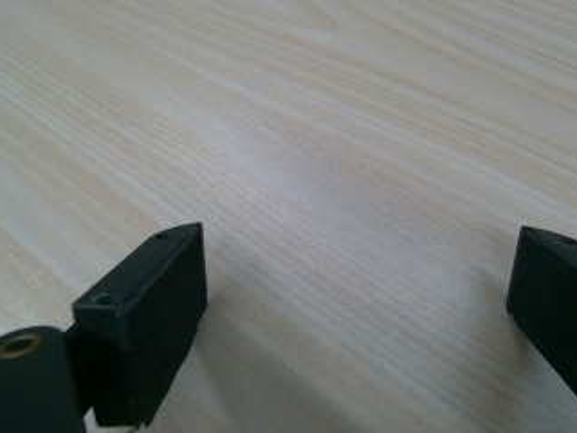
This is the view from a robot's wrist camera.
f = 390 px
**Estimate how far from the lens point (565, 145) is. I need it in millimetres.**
124 mm

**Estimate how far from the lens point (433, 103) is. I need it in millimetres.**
135 mm

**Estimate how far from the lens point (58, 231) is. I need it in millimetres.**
121 mm

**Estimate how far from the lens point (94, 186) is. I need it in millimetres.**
128 mm

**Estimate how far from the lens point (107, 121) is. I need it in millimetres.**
140 mm

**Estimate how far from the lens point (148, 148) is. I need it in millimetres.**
134 mm

